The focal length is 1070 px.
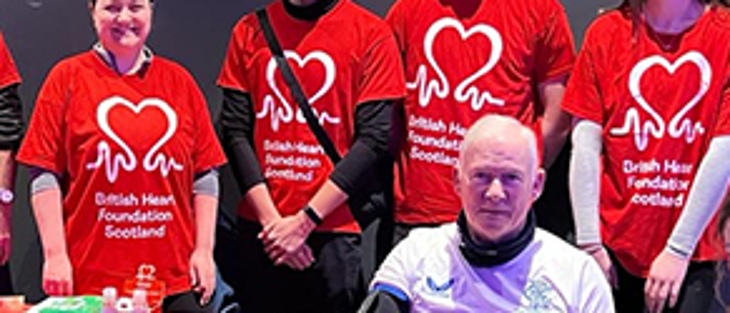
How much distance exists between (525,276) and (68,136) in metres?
1.32

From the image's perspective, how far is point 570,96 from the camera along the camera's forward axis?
10.0 ft

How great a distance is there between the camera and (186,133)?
2911 millimetres

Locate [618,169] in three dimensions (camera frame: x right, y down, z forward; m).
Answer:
(0.67, 0.04, 2.99)

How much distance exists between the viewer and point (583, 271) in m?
2.29

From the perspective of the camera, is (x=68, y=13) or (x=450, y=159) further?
(x=68, y=13)

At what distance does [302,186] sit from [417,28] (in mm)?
570

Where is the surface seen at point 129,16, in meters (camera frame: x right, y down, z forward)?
(-0.63, -0.38, 2.83)

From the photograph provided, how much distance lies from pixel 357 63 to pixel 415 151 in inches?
11.9

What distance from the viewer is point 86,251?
2842 millimetres

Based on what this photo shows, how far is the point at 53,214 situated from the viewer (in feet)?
9.25

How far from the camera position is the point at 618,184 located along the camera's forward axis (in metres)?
2.99

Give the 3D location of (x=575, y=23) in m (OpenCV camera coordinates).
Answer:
(0.66, -0.42, 3.52)

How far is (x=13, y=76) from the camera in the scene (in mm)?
3206

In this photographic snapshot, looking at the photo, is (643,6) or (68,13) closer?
(643,6)

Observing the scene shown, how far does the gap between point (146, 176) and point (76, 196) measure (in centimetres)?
21

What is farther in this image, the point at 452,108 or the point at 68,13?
the point at 68,13

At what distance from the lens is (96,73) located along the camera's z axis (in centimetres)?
289

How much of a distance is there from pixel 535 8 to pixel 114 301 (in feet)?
4.93

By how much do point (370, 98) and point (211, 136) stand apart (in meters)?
0.46

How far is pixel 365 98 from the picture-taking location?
307 centimetres
